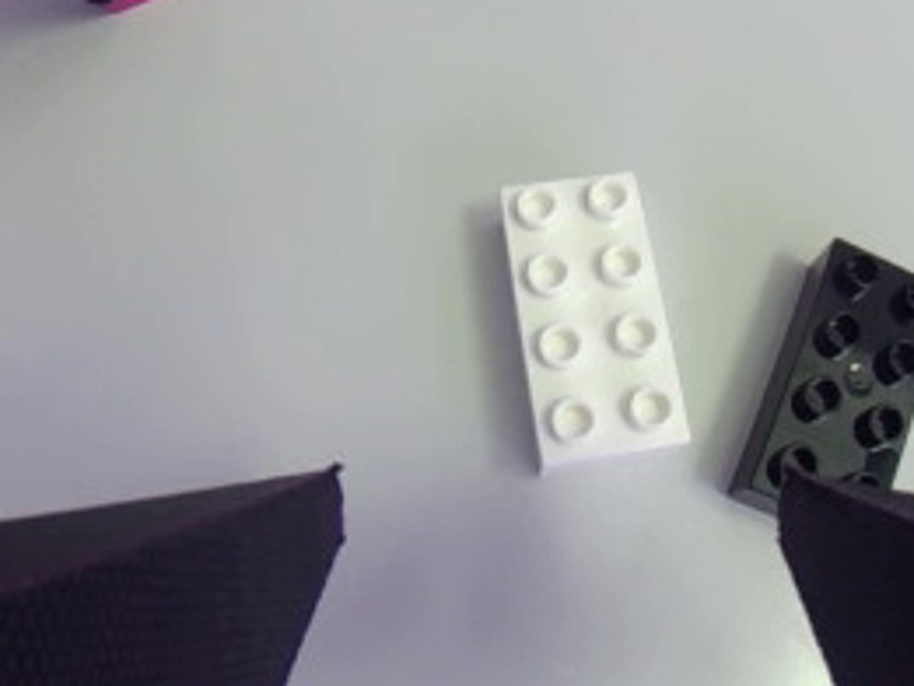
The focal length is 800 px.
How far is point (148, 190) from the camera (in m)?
0.193
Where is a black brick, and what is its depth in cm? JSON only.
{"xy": [859, 372], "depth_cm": 16.7}
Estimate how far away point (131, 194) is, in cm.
19.3
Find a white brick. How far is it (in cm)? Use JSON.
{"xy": [604, 323], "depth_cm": 16.8}
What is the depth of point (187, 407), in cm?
17.4
